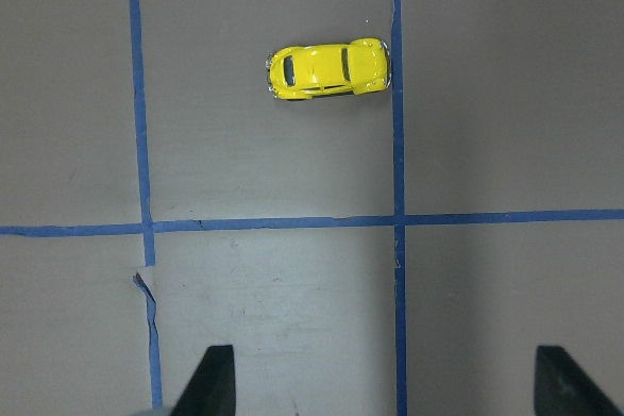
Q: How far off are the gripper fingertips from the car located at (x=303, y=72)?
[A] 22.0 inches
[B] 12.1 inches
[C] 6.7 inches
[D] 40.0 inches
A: [B]
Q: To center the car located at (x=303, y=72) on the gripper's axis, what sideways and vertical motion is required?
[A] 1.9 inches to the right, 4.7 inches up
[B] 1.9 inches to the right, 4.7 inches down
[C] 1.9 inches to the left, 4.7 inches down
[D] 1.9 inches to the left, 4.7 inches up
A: [D]
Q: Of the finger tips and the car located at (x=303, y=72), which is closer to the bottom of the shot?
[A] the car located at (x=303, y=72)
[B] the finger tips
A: [B]
